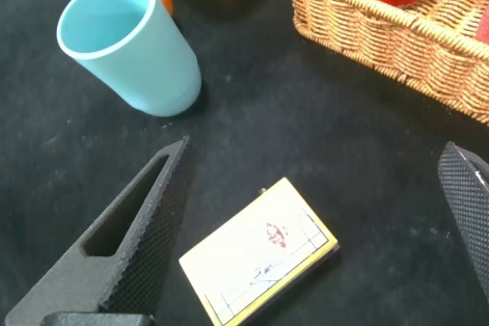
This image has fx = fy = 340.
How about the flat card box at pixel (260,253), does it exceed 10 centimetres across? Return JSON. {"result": false}
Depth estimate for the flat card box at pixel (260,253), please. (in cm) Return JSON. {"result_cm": 23.0}
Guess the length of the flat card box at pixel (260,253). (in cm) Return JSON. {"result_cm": 9.7}
